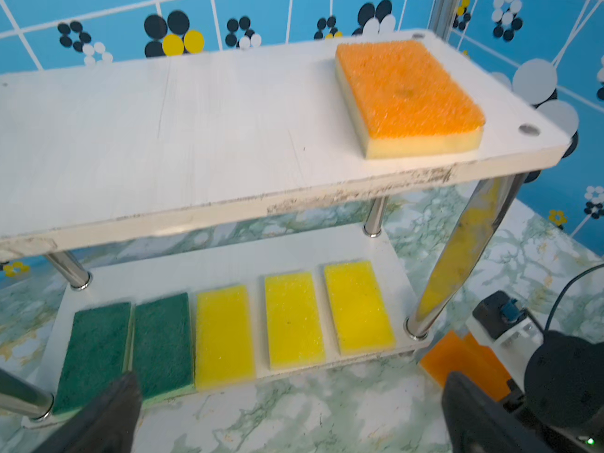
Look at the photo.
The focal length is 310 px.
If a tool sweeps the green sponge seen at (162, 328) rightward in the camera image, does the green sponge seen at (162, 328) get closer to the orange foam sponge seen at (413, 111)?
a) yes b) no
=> a
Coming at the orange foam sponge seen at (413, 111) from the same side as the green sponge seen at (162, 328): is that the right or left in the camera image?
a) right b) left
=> b
